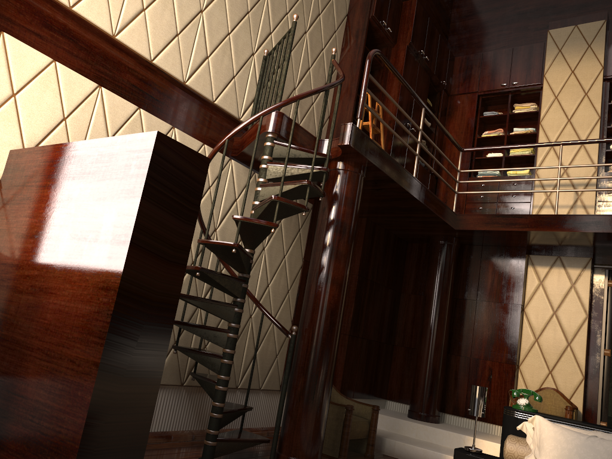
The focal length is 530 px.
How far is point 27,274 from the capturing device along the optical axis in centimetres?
239

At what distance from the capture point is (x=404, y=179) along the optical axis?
4.40 metres

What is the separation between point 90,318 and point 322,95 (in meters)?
3.74

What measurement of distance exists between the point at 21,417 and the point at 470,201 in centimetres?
523

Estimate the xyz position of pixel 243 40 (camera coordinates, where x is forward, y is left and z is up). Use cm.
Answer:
(430, 51, 153)

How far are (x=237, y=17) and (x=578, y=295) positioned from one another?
4143 mm

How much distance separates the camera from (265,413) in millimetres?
4648

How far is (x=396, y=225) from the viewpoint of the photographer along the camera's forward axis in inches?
221

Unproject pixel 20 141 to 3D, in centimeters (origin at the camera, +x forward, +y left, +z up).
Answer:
(288, 155, 48)

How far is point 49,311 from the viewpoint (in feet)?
7.25

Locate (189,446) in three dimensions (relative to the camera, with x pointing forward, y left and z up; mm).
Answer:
(3707, 813, -1515)

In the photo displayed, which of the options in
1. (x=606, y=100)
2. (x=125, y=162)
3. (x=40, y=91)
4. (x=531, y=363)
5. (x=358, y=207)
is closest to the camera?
(x=125, y=162)

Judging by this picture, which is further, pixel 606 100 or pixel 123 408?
pixel 606 100

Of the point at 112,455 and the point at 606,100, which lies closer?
the point at 112,455

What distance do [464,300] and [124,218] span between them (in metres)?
4.51

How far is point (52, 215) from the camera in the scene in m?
2.40

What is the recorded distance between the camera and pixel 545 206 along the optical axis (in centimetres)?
566

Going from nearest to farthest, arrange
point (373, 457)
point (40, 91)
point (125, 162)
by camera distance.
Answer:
point (125, 162)
point (40, 91)
point (373, 457)

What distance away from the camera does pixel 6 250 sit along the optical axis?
101 inches

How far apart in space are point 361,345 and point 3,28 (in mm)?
4110

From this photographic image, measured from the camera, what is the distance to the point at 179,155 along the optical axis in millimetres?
2221

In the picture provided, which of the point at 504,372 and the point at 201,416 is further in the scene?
the point at 504,372

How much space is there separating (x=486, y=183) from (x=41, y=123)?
4.80 metres
